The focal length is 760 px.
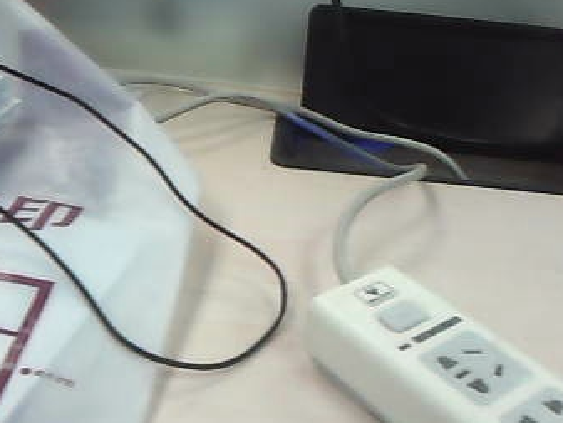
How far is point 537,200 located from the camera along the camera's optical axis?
51.5 centimetres

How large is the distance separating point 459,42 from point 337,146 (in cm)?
13.6

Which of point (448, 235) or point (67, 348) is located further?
point (448, 235)

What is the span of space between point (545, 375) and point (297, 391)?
0.105 m

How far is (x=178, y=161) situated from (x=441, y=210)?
0.174 m

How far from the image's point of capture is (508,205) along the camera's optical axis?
0.507 meters

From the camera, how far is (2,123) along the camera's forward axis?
441 millimetres

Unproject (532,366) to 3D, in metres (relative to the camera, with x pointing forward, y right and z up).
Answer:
(0.304, 0.102, -0.063)

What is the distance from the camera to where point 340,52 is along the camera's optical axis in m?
0.605

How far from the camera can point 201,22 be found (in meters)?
0.641

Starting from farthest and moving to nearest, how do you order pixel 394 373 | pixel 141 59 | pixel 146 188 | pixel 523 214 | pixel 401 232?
1. pixel 141 59
2. pixel 523 214
3. pixel 401 232
4. pixel 146 188
5. pixel 394 373

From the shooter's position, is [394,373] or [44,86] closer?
[394,373]

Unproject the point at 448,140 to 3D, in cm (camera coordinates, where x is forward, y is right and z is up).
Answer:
(59.4, 13.0, 5.6)

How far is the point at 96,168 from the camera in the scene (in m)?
0.426

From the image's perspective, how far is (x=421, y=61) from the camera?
23.81 inches

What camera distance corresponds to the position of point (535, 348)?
37.2 cm

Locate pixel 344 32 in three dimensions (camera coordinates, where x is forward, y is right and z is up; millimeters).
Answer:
(603, 49, 140)

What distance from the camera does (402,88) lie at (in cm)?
60.4

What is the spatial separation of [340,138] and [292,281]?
0.660 ft

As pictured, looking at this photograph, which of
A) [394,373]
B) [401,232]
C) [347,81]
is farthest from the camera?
[347,81]

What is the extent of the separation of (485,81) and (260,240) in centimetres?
26.7

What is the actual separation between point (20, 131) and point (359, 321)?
245 millimetres

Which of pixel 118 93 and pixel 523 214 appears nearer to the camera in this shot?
pixel 118 93
